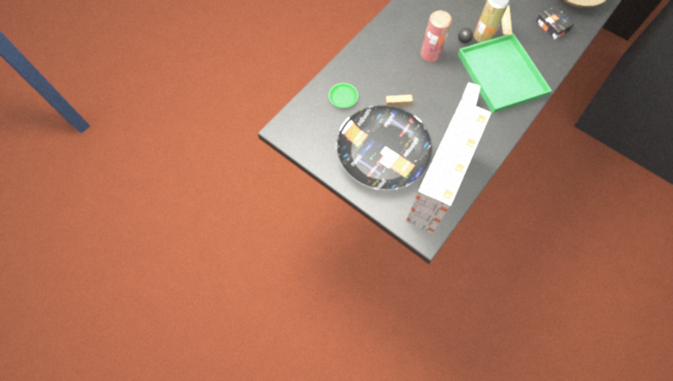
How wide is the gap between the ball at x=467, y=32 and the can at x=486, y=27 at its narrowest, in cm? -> 1.1
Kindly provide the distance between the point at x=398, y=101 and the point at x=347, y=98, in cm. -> 13.2
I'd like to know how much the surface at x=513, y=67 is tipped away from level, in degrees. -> 0
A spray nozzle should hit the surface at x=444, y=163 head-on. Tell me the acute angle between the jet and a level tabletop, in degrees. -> 90
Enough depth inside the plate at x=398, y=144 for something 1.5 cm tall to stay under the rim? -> yes
